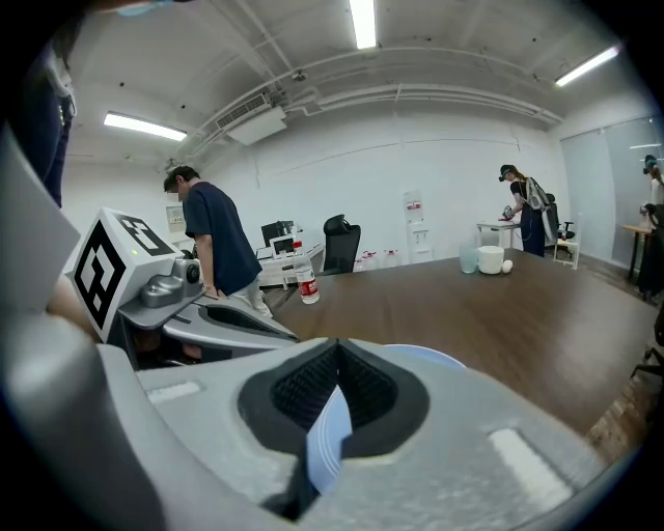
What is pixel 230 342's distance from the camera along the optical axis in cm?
8.9

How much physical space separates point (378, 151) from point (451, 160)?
1.321 meters

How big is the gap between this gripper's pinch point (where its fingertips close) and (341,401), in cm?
18.5

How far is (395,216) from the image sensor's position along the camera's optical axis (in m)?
2.464

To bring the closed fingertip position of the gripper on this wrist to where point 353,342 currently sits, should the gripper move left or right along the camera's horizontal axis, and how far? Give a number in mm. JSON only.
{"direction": "right", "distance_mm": 19}

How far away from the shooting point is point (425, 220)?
2.363 metres

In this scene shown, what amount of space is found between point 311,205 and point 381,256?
149.4cm

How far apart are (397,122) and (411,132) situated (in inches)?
11.45

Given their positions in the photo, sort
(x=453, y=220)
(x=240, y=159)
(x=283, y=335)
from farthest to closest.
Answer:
(x=240, y=159) → (x=453, y=220) → (x=283, y=335)

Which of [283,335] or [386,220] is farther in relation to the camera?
[386,220]

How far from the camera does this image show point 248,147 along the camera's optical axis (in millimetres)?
2637

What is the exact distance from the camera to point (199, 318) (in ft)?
0.324

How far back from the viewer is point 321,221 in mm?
2717

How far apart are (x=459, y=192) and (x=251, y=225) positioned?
155.19 inches

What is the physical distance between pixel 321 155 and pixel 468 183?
2.657 m

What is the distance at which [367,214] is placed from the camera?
2549mm

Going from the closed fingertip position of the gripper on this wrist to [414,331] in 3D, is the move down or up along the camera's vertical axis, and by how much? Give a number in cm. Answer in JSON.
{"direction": "down", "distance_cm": 11.0}

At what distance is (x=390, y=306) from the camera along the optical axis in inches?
17.87

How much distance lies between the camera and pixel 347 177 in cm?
249.4

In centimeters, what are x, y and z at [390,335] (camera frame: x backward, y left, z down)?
(-33.4, -13.0, 17.2)

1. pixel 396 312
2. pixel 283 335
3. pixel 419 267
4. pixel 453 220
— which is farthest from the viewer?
pixel 453 220

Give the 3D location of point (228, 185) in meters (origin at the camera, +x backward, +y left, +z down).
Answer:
(-2.888, 2.329, -1.684)

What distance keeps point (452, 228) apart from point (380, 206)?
4.308 ft

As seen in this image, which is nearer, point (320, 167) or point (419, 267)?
point (419, 267)

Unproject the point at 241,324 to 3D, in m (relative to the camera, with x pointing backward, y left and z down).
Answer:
(-0.135, 0.092, 0.062)

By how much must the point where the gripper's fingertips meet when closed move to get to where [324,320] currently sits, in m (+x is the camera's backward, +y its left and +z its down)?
(-0.343, 0.024, 0.124)

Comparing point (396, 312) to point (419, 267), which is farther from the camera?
point (419, 267)
